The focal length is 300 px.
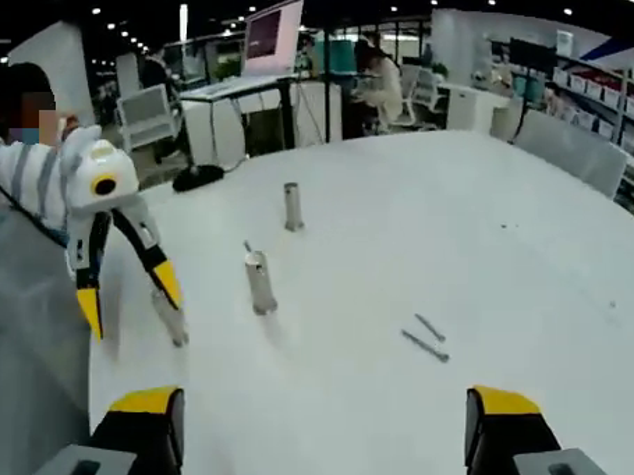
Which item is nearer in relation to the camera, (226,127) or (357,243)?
(357,243)

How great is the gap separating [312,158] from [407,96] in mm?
2152

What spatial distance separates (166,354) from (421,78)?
3.701 meters

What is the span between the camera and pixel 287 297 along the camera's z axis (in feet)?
0.985

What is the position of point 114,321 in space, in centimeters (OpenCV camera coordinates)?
(-23.1, 9.1, 27.0)

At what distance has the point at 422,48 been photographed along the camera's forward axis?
14.759 ft

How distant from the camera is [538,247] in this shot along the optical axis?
35.8 centimetres

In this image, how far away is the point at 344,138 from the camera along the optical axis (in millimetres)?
2378

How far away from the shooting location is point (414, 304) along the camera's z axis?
28.5cm

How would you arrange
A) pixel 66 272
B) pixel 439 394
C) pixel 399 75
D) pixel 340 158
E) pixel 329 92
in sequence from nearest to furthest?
pixel 439 394 < pixel 66 272 < pixel 340 158 < pixel 329 92 < pixel 399 75

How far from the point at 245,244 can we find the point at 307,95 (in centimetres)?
188.2

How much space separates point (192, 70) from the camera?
13.017 ft

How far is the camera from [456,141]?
0.804 metres

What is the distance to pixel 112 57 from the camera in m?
3.336

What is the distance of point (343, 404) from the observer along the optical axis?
0.200m

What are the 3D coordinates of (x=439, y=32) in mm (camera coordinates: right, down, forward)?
(2220, -3814, 4119)

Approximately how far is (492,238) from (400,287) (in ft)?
0.616

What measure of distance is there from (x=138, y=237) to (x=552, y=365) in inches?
17.29

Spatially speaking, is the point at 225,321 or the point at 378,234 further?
the point at 378,234

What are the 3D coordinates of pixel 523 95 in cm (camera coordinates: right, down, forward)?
(255.7, -184.5, 271.5)

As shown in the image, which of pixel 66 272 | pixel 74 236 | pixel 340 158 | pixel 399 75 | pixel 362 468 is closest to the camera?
pixel 362 468

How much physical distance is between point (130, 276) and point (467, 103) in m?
3.465

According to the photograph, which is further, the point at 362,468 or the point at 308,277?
the point at 308,277
